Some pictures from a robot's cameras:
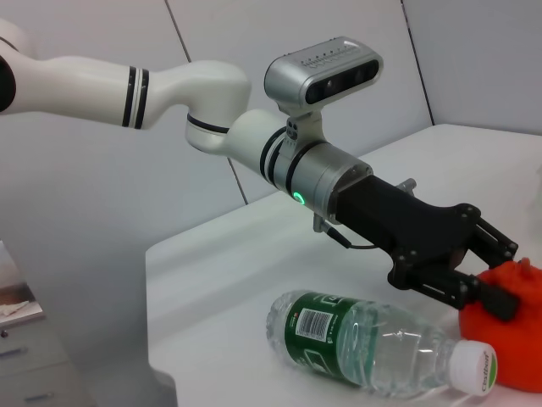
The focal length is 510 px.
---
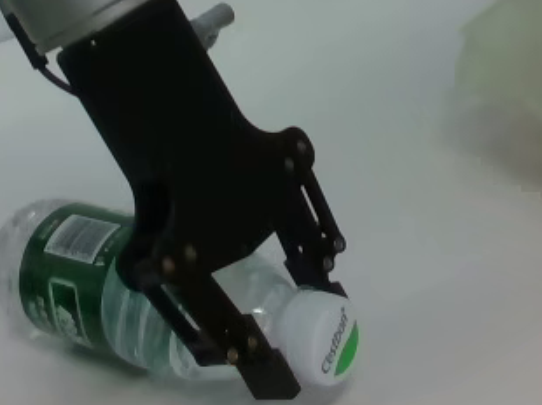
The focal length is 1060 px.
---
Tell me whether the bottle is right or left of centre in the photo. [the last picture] left
